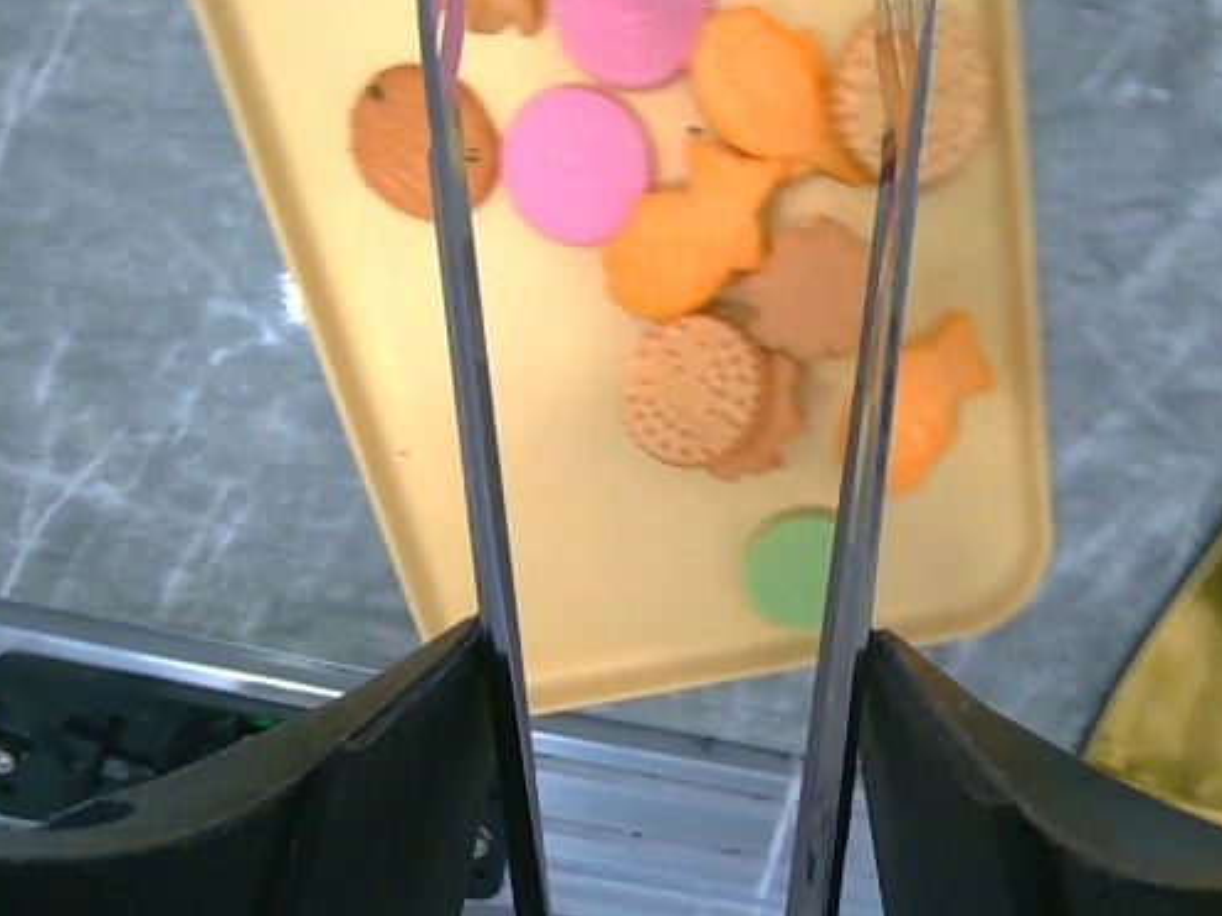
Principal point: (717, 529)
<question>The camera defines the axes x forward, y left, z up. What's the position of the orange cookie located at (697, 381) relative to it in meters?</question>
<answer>[0.296, 0.006, 0.045]</answer>
